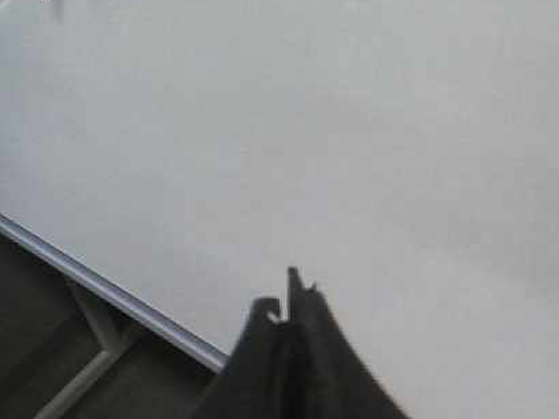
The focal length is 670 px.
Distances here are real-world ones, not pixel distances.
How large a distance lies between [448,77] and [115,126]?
0.281 m

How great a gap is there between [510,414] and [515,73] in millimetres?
188

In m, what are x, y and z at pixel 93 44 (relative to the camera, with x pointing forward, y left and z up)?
(0.526, 0.147, 0.130)

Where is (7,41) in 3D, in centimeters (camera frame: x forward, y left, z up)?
(59.2, 24.1, 14.9)

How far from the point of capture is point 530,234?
356 mm

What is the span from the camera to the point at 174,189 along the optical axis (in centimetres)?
51.2

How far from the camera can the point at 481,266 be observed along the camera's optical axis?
14.82 inches

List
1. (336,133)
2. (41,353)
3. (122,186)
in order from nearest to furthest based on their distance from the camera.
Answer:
(336,133) < (122,186) < (41,353)

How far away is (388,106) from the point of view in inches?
15.34

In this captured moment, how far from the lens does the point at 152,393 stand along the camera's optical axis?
1319 mm

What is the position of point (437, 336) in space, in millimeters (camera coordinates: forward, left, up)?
(403, -93, -74)

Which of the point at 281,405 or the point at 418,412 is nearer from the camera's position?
the point at 281,405

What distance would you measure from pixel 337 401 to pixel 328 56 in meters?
0.345

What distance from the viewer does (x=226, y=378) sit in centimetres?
8.7

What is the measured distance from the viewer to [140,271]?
1.837ft

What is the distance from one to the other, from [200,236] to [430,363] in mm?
192

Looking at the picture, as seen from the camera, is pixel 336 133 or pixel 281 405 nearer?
pixel 281 405

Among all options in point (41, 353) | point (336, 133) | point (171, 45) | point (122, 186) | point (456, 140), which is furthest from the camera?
point (41, 353)

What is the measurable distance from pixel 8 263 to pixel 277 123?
871 mm

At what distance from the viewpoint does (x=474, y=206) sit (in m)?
0.371

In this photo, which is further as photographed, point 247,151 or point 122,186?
point 122,186

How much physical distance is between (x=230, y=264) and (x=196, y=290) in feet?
0.151

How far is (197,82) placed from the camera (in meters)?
0.472
